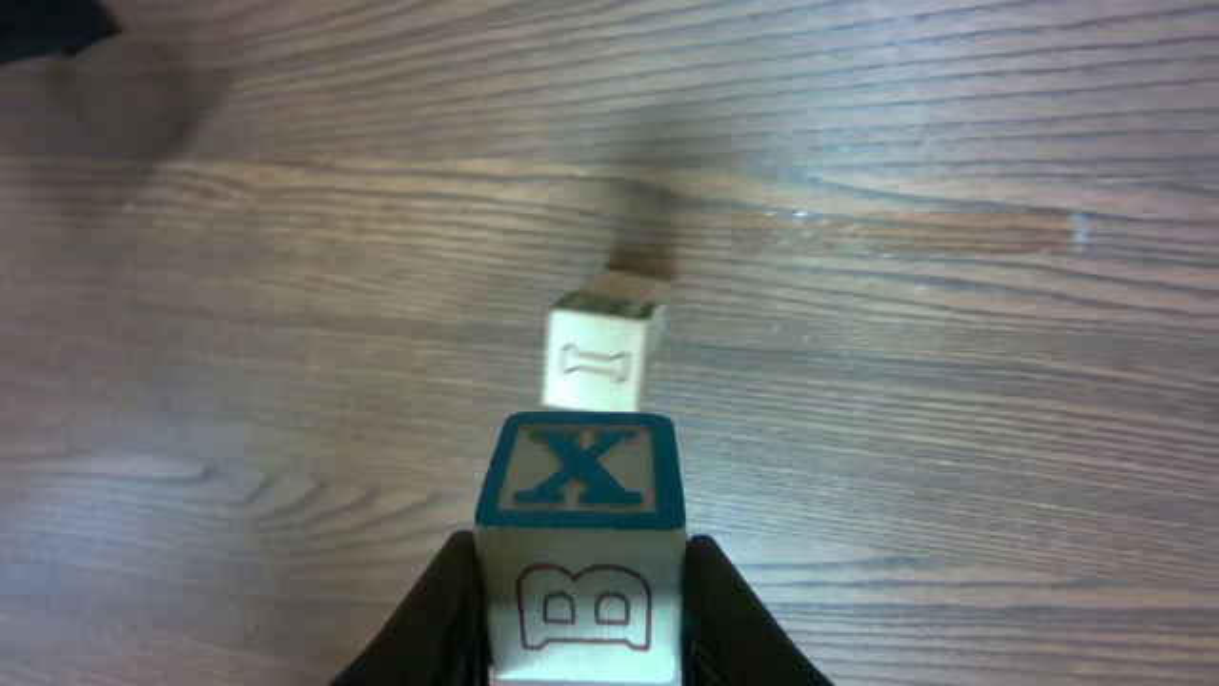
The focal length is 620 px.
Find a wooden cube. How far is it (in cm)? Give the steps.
Pixel: (581, 507)
Edges: (476, 544), (682, 549)
Size in the image = sqrt((682 - 476)^2 + (549 - 544)^2) = 206 px
True size ≈ 2.7 cm
Depth = focal length * true size / size in the image = 620 * 2.7 / 206 = 8.1 cm
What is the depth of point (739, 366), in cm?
26.7
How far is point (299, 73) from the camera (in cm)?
27.3
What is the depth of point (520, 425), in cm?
10.1
